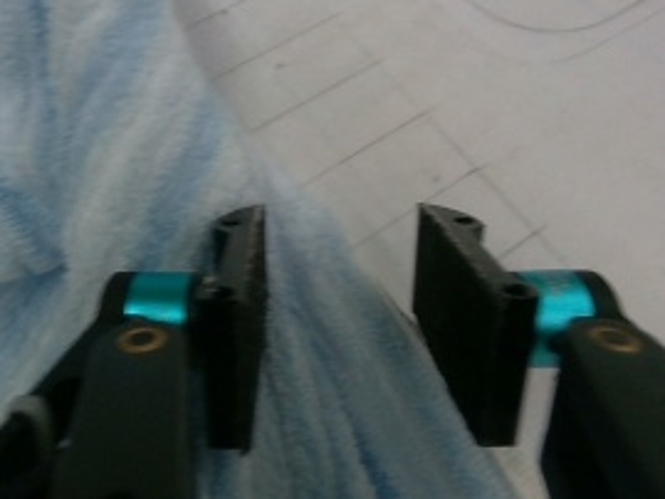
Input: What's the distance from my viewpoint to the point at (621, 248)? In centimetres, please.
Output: About 12.3 cm
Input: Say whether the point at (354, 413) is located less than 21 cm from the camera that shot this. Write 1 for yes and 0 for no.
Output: 1
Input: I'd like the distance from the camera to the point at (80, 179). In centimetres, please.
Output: About 9.8 cm
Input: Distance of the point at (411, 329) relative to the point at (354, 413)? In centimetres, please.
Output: About 1.7 cm
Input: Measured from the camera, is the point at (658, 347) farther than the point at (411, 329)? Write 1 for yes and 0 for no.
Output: 0
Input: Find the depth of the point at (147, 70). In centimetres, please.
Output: About 11.0 cm
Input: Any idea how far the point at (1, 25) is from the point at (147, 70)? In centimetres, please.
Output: About 3.8 cm
